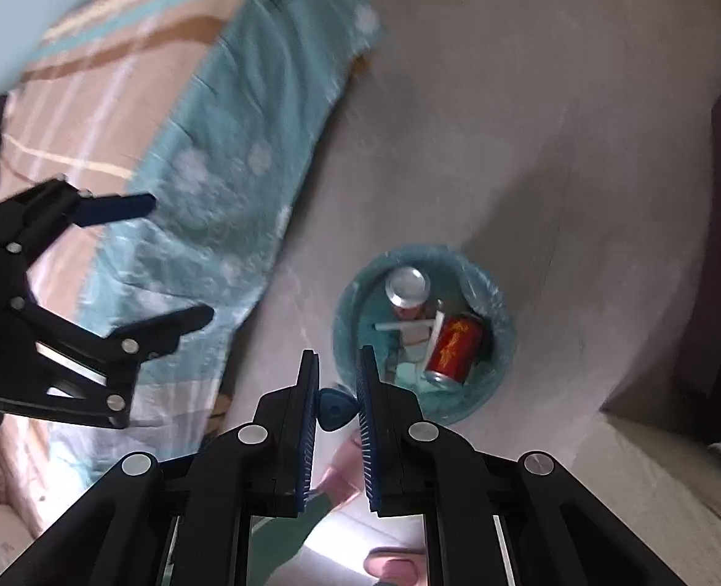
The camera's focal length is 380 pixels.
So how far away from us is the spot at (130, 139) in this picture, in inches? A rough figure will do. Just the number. 18
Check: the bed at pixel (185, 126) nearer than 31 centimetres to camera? No
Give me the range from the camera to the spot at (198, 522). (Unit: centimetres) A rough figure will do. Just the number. 6
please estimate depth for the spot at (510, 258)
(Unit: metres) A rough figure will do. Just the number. 0.67
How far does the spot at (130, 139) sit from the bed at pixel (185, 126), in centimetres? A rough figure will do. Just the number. 10
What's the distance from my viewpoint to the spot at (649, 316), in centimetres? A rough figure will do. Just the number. 57
